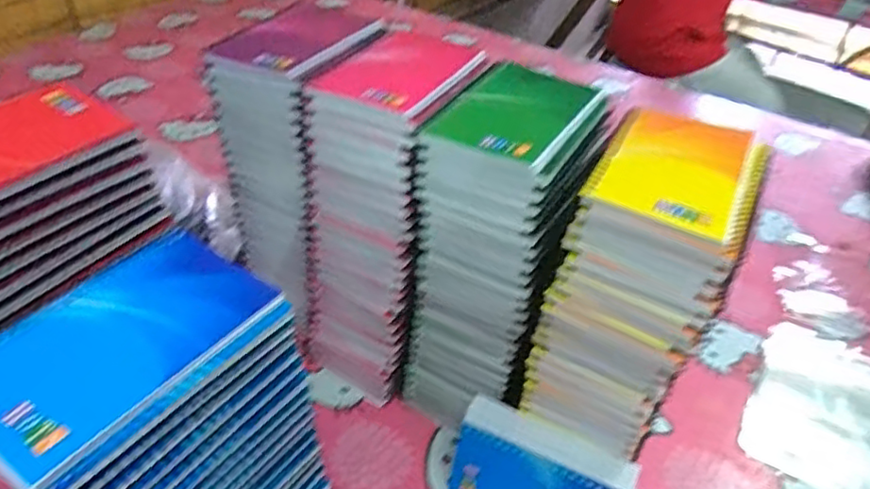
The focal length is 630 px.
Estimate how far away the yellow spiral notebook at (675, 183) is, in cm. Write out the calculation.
Endpoints: (609, 145), (753, 207)
Actual span ~ 9.8 cm
Apparent span = sqrt((753 - 609)**2 + (207 - 145)**2) = 157 px
Depth = focal length * actual span / apparent span = 630 * 9.8 / 157 = 39.3 cm
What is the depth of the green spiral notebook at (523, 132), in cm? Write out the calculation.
Endpoints: (431, 118), (587, 134)
Actual span ~ 10.9 cm
Apparent span = sqrt((587 - 431)**2 + (134 - 118)**2) = 157 px
Depth = focal length * actual span / apparent span = 630 * 10.9 / 157 = 43.7 cm
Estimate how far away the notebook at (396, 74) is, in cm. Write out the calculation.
Endpoints: (310, 108), (485, 52)
Actual span ~ 13.9 cm
Apparent span = sqrt((485 - 310)**2 + (108 - 52)**2) = 184 px
Depth = focal length * actual span / apparent span = 630 * 13.9 / 184 = 47.6 cm
